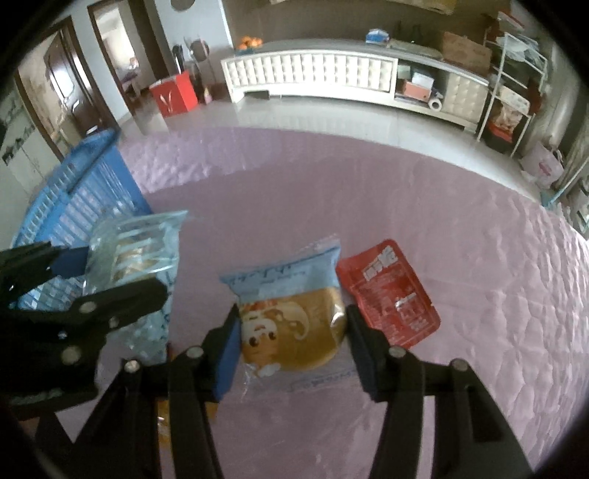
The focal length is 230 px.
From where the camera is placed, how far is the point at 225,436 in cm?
12.7

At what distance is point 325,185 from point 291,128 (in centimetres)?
102.2

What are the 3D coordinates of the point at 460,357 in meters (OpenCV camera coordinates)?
(0.137, 0.089, 0.134)

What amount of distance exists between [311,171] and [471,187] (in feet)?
0.694

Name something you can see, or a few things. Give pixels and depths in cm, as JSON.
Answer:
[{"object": "bun packet", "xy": [290, 320], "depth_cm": 9.7}]

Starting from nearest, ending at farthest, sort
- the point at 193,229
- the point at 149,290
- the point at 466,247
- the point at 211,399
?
the point at 211,399 < the point at 149,290 < the point at 466,247 < the point at 193,229

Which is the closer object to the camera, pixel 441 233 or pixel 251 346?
pixel 251 346

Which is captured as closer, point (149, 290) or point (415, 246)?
point (149, 290)

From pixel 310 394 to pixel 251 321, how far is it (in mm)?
90

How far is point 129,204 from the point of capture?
0.200 meters

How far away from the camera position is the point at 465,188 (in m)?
0.216

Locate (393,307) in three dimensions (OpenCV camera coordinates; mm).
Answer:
(77, 44, 160)

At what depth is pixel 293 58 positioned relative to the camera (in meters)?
0.983

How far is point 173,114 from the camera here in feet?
4.871

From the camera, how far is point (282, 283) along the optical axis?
0.103 metres

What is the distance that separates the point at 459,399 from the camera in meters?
0.045

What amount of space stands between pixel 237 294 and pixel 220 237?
12.8 cm

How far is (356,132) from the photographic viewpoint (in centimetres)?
100.2
